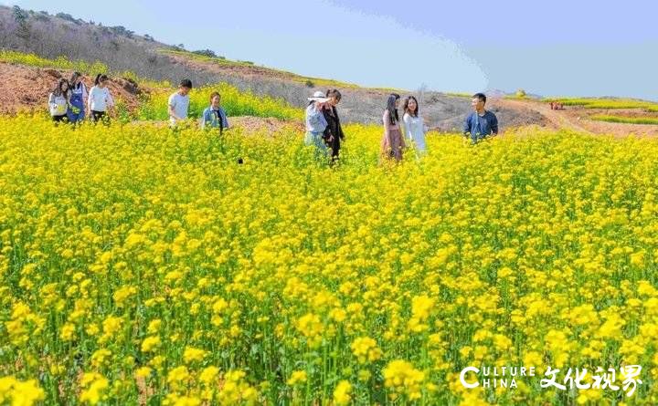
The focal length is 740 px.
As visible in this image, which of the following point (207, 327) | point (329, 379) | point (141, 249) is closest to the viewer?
point (329, 379)

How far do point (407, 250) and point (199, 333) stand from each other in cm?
286

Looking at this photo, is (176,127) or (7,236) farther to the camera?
(176,127)

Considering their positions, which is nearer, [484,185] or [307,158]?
[484,185]

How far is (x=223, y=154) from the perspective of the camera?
13742mm

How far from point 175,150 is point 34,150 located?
250 centimetres

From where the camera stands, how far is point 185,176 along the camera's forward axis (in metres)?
10.8

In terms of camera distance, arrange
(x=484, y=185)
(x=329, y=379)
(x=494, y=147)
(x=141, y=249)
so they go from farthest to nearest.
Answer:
(x=494, y=147)
(x=484, y=185)
(x=141, y=249)
(x=329, y=379)

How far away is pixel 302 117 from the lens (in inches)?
1100

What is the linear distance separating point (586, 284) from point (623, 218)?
2.38 m

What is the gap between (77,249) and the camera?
23.0 feet

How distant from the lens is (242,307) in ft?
19.3

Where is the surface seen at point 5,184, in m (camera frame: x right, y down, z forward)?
(-4.04, -0.23, 9.27)

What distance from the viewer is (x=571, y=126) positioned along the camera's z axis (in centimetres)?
3491

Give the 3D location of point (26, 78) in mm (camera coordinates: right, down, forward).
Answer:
(-9880, -4053, 24250)

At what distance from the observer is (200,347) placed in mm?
5312

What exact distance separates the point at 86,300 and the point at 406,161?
8.51 m

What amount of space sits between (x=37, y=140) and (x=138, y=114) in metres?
11.0

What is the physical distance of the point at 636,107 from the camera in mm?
47688

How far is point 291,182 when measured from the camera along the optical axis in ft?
37.4

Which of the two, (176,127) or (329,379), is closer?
(329,379)

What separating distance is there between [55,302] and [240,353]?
4.97 ft

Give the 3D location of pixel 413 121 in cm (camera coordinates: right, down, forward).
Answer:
(149, -143, 1312)
